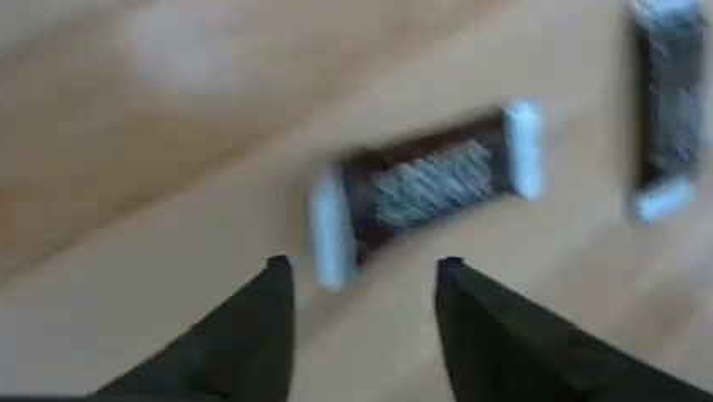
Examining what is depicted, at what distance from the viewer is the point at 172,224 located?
126 mm

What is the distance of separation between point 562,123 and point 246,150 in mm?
106

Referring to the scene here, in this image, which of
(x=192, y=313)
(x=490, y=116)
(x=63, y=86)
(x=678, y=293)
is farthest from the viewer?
(x=678, y=293)

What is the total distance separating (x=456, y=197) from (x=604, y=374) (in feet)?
0.319

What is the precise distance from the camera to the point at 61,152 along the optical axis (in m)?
0.110

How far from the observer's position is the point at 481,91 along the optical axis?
0.160 m

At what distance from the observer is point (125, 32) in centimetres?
11.0

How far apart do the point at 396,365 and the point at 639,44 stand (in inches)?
5.22

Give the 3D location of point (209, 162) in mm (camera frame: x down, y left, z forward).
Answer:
(-9, 35, 126)

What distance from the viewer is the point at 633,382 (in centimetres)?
6.3

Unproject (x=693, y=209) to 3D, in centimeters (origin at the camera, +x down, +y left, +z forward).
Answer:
(0.3, -13.6, 23.0)

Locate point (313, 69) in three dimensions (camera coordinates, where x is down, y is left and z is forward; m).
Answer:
(-0.032, 0.011, 0.133)

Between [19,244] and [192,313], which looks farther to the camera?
[192,313]

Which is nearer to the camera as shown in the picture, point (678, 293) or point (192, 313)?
point (192, 313)

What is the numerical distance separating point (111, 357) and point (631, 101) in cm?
18.1

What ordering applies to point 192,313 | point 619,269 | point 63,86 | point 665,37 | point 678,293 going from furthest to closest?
1. point 678,293
2. point 619,269
3. point 665,37
4. point 192,313
5. point 63,86

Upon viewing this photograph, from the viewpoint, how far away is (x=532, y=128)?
17.0 cm

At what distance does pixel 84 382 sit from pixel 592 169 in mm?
169

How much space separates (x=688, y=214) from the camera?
229 millimetres

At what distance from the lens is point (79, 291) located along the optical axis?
4.72 inches

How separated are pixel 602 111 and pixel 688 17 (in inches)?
1.80

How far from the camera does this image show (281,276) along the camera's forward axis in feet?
0.320

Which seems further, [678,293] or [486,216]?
[678,293]
